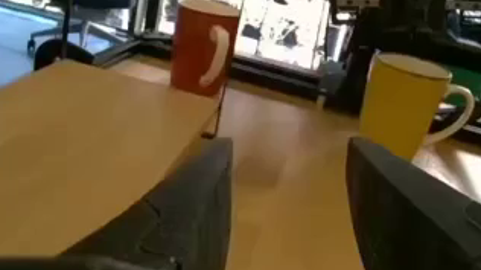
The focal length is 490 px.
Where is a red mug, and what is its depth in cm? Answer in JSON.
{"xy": [204, 35], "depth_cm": 66.6}
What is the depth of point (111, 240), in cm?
6.2
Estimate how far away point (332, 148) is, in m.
0.623
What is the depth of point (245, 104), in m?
0.712
